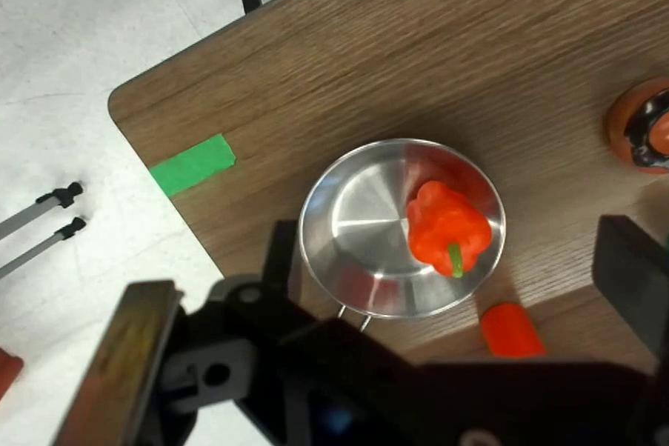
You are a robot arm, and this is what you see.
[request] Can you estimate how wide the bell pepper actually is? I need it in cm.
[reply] 5.7
